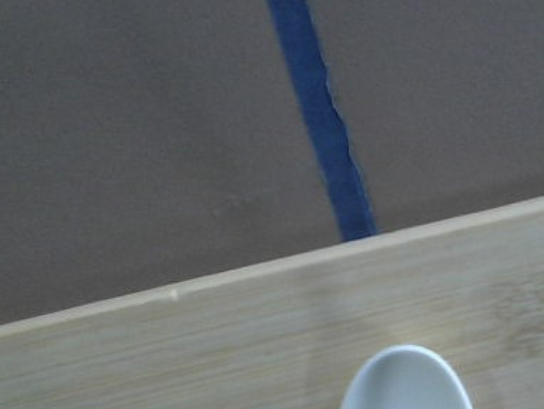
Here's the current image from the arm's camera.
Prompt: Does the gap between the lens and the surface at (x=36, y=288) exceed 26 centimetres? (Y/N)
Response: N

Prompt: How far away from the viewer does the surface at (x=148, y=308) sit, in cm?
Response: roughly 15.3 centimetres

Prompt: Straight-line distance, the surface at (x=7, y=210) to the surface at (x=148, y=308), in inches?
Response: roughly 1.8 inches

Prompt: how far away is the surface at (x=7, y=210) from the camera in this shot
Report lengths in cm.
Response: roughly 17.0 centimetres

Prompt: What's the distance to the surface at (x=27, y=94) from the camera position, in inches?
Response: roughly 6.7 inches

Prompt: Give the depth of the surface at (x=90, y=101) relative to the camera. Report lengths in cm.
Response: roughly 17.0 centimetres

